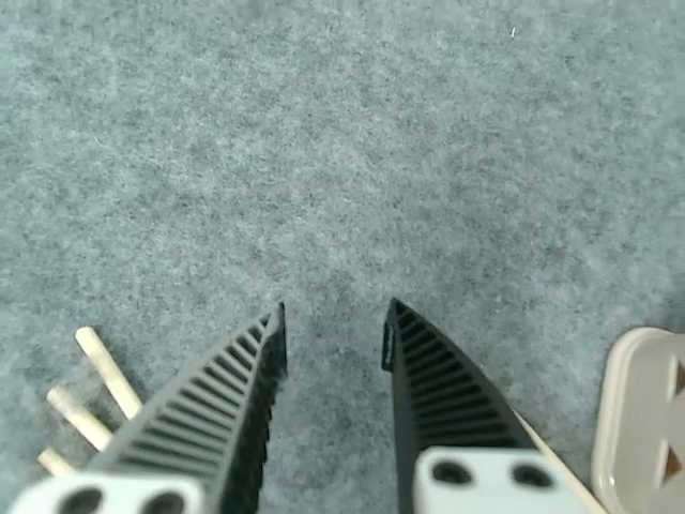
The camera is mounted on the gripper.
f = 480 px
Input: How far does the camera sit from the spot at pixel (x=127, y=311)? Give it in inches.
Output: around 6.2 in
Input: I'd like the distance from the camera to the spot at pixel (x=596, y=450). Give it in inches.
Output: around 6.6 in
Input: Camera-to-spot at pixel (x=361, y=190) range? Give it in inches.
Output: around 7.1 in
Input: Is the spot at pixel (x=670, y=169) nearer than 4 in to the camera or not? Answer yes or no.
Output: no
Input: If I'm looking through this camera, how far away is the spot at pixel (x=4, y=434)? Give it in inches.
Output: around 5.7 in
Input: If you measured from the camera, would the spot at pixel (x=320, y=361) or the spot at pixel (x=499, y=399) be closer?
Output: the spot at pixel (x=499, y=399)
